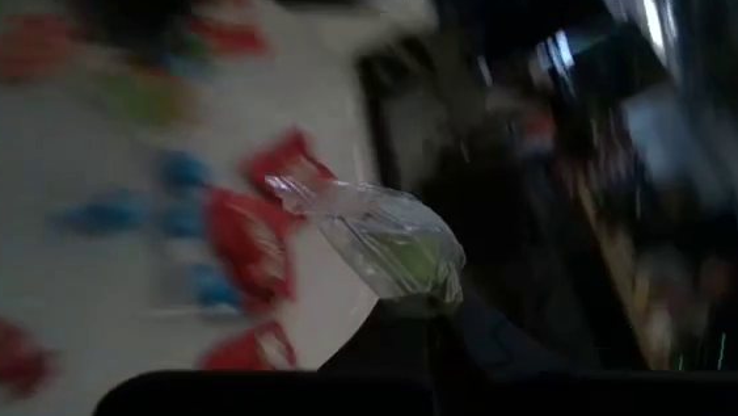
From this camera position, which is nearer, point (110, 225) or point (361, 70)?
point (110, 225)

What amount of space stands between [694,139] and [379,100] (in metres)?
2.53

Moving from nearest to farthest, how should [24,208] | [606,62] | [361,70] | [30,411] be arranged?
[30,411]
[24,208]
[361,70]
[606,62]

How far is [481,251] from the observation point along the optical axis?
2353 mm

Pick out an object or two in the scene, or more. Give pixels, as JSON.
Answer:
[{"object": "clear-wrapped green candy", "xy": [393, 249]}]

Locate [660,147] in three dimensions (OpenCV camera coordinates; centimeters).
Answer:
(168.1, -34.8, 239.3)

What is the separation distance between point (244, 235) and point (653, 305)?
2426mm

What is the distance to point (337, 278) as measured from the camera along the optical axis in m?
0.38

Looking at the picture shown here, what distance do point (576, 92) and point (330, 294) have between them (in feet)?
9.18

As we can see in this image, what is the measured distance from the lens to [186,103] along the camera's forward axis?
0.31 metres

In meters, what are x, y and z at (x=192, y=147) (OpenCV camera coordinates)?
(-0.124, -0.042, 0.303)

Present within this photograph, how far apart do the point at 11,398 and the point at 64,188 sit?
100 mm

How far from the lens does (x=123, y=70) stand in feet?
0.93

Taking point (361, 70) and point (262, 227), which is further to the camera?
point (361, 70)

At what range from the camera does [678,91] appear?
7.928 feet

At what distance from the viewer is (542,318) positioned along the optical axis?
2193 millimetres

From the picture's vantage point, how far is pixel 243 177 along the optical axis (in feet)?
1.08

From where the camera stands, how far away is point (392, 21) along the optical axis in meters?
0.51
